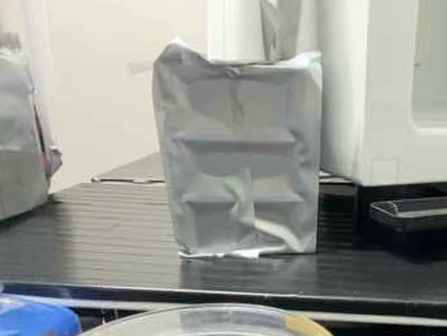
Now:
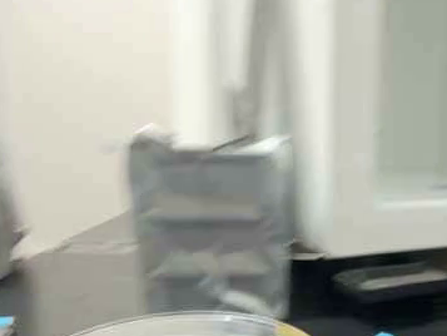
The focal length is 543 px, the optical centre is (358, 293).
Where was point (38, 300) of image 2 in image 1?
[73, 226]
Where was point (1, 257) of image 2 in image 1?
[38, 184]
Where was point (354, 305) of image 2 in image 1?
[386, 238]
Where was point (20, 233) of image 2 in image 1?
[54, 162]
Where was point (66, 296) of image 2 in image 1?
[101, 224]
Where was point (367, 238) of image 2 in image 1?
[403, 167]
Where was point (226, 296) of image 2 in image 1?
[255, 224]
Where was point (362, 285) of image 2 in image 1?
[396, 217]
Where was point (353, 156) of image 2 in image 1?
[391, 75]
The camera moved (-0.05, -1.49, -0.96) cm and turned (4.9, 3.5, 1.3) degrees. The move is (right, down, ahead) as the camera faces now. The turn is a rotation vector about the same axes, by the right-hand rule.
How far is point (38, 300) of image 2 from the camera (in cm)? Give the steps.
In image 1: (73, 226)
Lens distortion: too large to triangulate
Depth by eye ≈ 40.1 cm
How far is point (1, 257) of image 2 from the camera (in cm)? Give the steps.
In image 1: (38, 184)
Lens distortion: too large to triangulate
Depth by eye ≈ 43.7 cm
